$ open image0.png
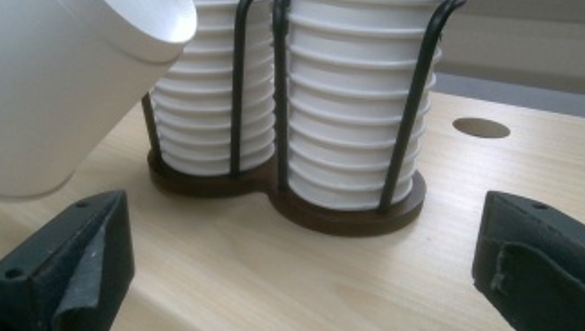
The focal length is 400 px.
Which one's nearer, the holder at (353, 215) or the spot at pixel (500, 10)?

The holder at (353, 215)

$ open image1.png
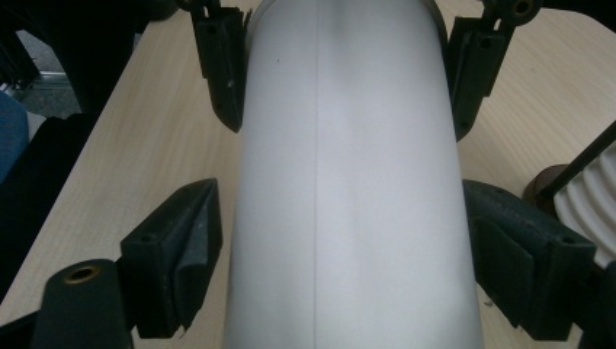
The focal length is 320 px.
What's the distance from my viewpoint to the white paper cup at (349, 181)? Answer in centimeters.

6.1 cm

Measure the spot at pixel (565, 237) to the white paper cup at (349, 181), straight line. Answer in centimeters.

4.5 cm

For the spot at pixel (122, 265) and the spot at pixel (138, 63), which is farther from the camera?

The spot at pixel (138, 63)

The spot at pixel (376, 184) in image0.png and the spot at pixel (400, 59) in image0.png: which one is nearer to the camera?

The spot at pixel (400, 59) in image0.png

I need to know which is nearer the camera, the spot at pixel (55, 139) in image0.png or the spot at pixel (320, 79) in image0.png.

The spot at pixel (55, 139) in image0.png

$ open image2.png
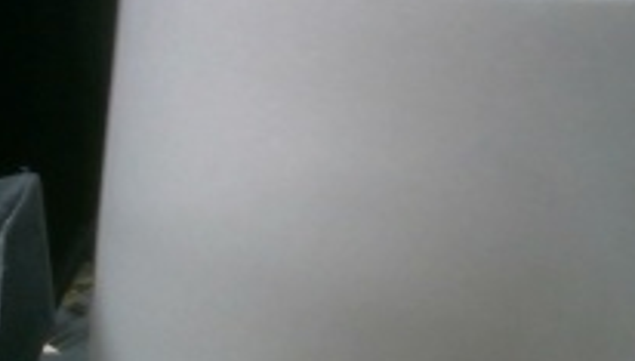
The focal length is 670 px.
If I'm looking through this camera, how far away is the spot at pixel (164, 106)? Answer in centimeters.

6.6 cm

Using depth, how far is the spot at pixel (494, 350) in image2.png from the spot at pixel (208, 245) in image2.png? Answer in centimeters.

2.9 cm

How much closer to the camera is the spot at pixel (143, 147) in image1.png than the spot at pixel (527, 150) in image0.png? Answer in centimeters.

14.8 cm

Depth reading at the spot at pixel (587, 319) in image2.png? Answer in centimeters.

6.9 cm

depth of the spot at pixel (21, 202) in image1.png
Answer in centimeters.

20.2 cm

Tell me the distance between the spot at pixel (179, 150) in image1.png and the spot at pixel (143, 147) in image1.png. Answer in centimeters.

2.2 cm

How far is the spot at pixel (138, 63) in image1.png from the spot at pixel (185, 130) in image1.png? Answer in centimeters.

9.0 cm

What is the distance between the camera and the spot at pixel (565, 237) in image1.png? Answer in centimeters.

6.2 cm

